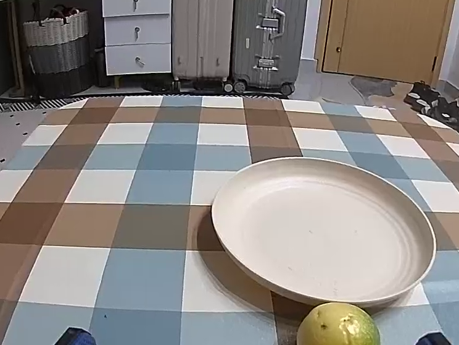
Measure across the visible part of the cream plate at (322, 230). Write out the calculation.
Physical size ~ 20.3 cm
Edges: (211, 205), (433, 260)
Size in pixels = sqrt((433 - 211)**2 + (260 - 205)**2) = 229 px
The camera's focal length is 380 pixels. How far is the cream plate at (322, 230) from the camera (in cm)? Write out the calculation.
Distance = focal length * physical size / size in pixels = 380 * 20.3 / 229 = 33.7 cm
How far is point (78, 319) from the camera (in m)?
0.255
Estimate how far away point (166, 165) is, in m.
0.436
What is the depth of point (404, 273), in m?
0.313
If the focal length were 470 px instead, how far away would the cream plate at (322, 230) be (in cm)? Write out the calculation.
Distance = focal length * physical size / size in pixels = 470 * 20.3 / 229 = 41.7 cm
